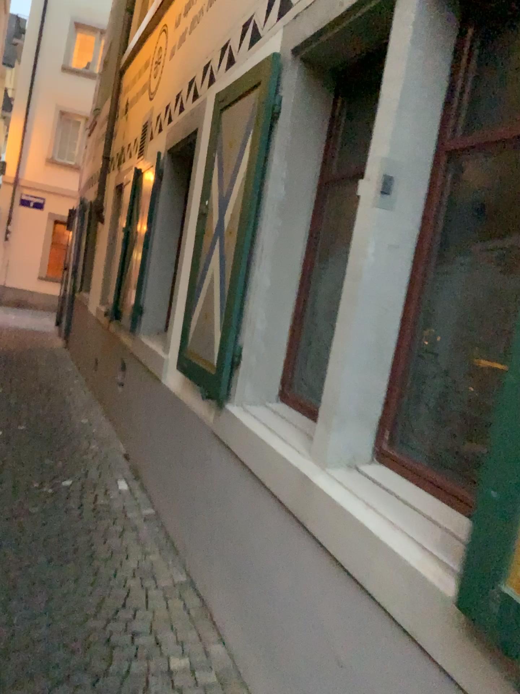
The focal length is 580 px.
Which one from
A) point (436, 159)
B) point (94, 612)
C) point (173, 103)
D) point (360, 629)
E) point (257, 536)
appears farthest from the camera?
point (173, 103)

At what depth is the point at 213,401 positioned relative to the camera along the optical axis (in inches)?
106

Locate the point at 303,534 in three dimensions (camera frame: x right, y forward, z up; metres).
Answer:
(0.14, 1.78, -0.60)

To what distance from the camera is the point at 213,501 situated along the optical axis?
102 inches

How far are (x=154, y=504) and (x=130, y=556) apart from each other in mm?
659

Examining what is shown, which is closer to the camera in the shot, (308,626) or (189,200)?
(308,626)

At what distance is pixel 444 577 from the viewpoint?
1.24 meters

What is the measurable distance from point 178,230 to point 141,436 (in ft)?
5.00

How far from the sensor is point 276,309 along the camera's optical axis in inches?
99.3

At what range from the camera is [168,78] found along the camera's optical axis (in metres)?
4.99

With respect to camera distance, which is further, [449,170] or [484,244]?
[449,170]

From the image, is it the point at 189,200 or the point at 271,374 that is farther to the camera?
the point at 189,200

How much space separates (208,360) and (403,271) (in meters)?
1.32

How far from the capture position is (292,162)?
97.7 inches

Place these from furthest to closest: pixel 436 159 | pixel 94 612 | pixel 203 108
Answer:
pixel 203 108 → pixel 94 612 → pixel 436 159

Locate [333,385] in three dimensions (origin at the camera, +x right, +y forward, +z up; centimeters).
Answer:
(23, 179, -14)

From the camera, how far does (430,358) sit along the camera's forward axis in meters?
1.79

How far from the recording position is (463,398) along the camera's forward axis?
1627 millimetres

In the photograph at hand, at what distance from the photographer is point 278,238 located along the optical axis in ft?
8.19

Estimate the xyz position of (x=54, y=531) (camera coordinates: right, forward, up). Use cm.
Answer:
(-107, 303, -100)

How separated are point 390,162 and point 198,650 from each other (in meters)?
1.86

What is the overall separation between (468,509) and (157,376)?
2.80m

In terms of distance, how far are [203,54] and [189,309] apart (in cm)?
211
